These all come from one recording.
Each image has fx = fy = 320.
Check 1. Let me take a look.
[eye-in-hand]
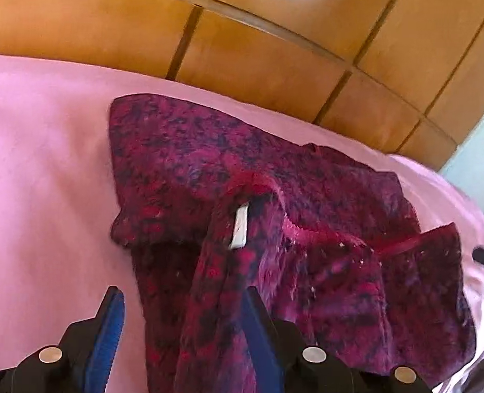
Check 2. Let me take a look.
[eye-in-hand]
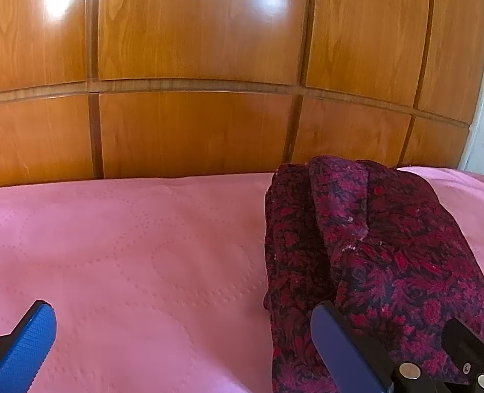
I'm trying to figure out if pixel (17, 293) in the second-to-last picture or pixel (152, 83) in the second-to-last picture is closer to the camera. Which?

Pixel (17, 293) in the second-to-last picture

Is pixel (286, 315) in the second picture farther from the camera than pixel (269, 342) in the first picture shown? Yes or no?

Yes

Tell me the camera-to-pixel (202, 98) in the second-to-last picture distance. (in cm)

49.6 cm

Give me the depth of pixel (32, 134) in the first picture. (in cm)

25.5 cm

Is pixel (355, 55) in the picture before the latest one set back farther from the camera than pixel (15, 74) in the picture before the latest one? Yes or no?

Yes

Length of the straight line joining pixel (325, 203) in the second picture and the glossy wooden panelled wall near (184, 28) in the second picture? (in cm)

39.6 cm

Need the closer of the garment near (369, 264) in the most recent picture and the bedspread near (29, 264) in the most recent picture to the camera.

The garment

